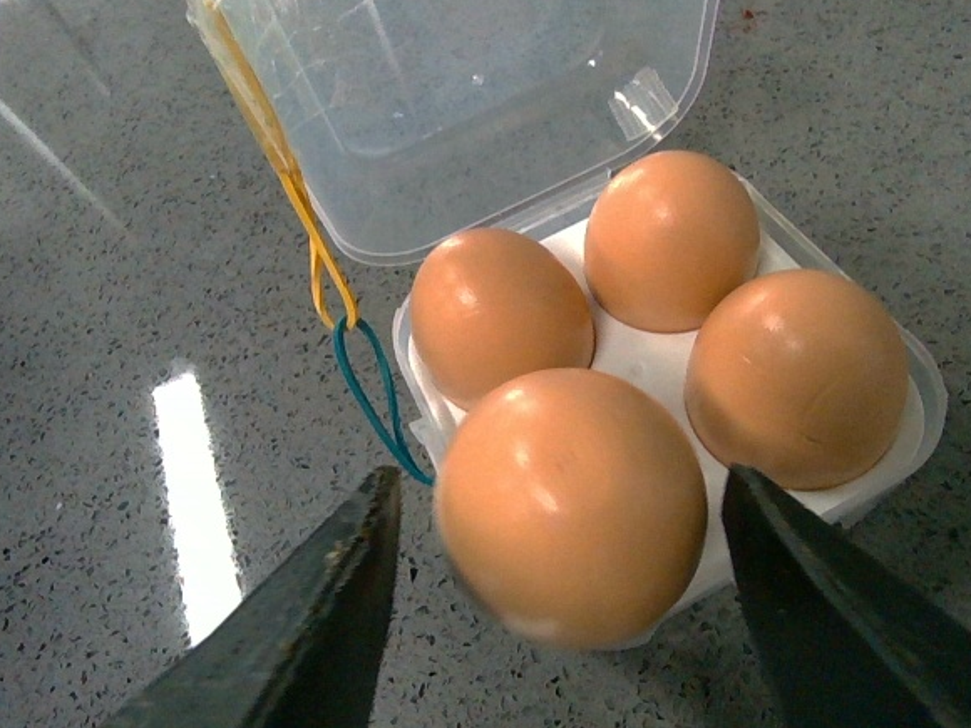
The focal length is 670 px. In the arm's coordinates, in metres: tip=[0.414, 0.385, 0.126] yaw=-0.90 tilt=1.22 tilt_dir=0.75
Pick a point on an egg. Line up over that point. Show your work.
Egg: at (571, 504)
Going straight down, the gripper lands at: (549, 485)
Offset right in the image ~ 0.004 m
Offset up in the image ~ -0.007 m
Image right, in the arm's axes = (cos(yaw), sin(yaw)) = (cos(-0.90), sin(-0.90)) = (0.622, -0.783)
Image up, in the arm's axes = (-sin(yaw), cos(yaw)) = (0.783, 0.622)
Move = offset right * image right + offset up * image up = 0.004 * (0.622, -0.783) + (-0.007) * (0.783, 0.622) = (-0.003, -0.007) m
Target = tip + move = (0.414, 0.385) + (-0.003, -0.007) = (0.411, 0.378) m
Distance to move = sqrt((-0.003)**2 + (-0.007)**2) = 0.008 m
Already lined up (within 0.02 m)? 0.008 < 0.02, so yes
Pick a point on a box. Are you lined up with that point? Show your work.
Box: at (914, 430)
Going straight down, the gripper lands at: (549, 485)
Offset right in the image ~ 0.067 m
Offset up in the image ~ 0.021 m
Image right, in the arm's axes = (cos(yaw), sin(yaw)) = (cos(-0.90), sin(-0.90)) = (0.622, -0.783)
Image up, in the arm's axes = (-sin(yaw), cos(yaw)) = (0.783, 0.622)
Move = offset right * image right + offset up * image up = 0.067 * (0.622, -0.783) + 0.021 * (0.783, 0.622) = (0.058, -0.039) m
Target = tip + move = (0.414, 0.385) + (0.058, -0.039) = (0.472, 0.346) m
Distance to move = sqrt(0.058**2 + (-0.039)**2) = 0.070 m
Lined up (within 0.02 m)? 0.070 >= 0.02, so no
